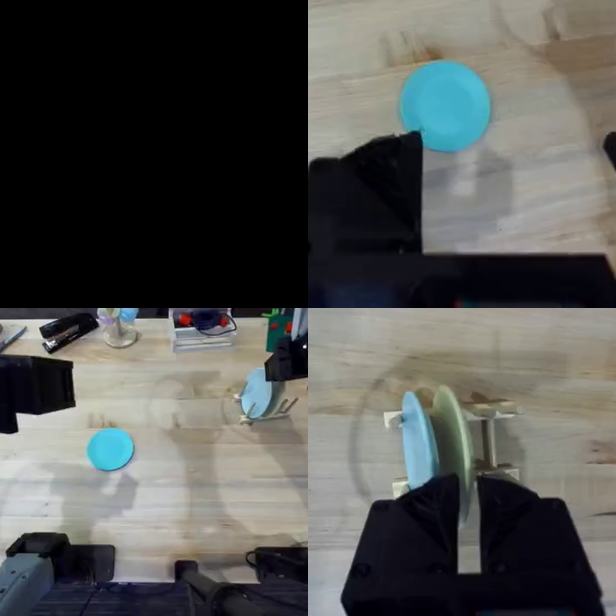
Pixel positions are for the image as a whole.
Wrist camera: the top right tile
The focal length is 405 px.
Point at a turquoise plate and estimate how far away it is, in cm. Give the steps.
Location: (444, 107)
Edge pixels: (399, 106), (491, 106)
Size in pixels = 491 - 399 = 92 px
Physical size ≈ 11.6 cm
Depth = focal length × physical size / size in pixels = 405 × 11.6 / 92 = 51.1 cm
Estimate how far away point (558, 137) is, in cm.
52.9
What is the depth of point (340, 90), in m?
0.505
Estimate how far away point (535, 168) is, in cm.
52.0
